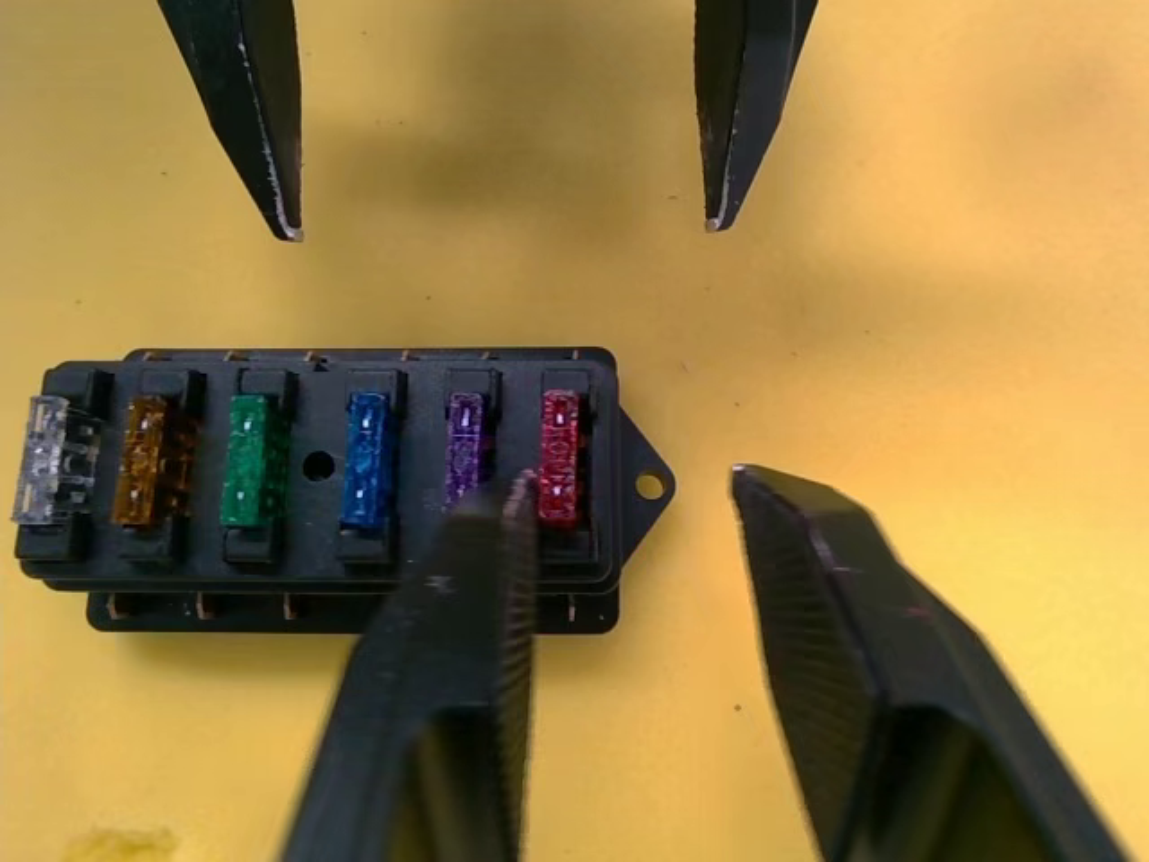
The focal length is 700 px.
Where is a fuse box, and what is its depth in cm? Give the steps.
Position in the image: (205, 489)
Opposite edges: (18, 491), (672, 491)
Size in the image = 672 - 18 = 654 px
Actual size: about 10.6 cm
Depth = focal length * actual size / size in the image = 700 * 10.6 / 654 = 11.3 cm
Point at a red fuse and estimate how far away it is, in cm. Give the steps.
Position in the image: (561, 494)
Opposite edges: (560, 390), (560, 527)
Size in the image = 527 - 390 = 137 px
Actual size: about 2.1 cm
Depth = focal length * actual size / size in the image = 700 * 2.1 / 137 = 10.7 cm
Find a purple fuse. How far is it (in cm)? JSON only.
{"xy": [469, 444], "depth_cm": 11.0}
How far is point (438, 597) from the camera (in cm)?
7.0
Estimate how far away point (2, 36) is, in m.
0.160
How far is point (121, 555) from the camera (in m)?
0.107
